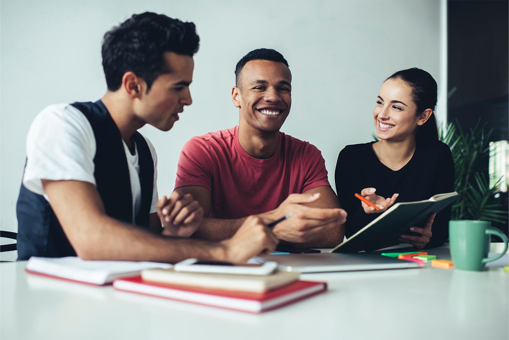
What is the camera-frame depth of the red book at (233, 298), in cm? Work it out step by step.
Edge pixels: (112, 286), (325, 291)
Physical size across the view ~ 34.5 cm
Size in pixels = sqrt((325 - 112)**2 + (291 - 286)**2) = 213 px
Focal length ~ 430 px
Distance from the camera = focal length * physical size / size in pixels = 430 * 34.5 / 213 = 69.6 cm
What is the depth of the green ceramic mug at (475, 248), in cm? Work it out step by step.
Edge pixels: (449, 245), (508, 245)
Physical size across the view ~ 14.8 cm
Size in pixels = 508 - 449 = 59 px
Distance from the camera = focal length * physical size / size in pixels = 430 * 14.8 / 59 = 107.9 cm
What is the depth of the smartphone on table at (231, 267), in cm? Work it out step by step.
Edge pixels: (174, 265), (278, 269)
Physical size across the view ~ 18.0 cm
Size in pixels = sqrt((278 - 174)**2 + (269 - 265)**2) = 104 px
Distance from the camera = focal length * physical size / size in pixels = 430 * 18.0 / 104 = 74.4 cm
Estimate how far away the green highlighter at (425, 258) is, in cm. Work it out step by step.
Edge pixels: (412, 257), (436, 258)
Physical size across the view ~ 6.8 cm
Size in pixels = sqrt((436 - 412)**2 + (258 - 257)**2) = 24 px
Distance from the camera = focal length * physical size / size in pixels = 430 * 6.8 / 24 = 121.8 cm
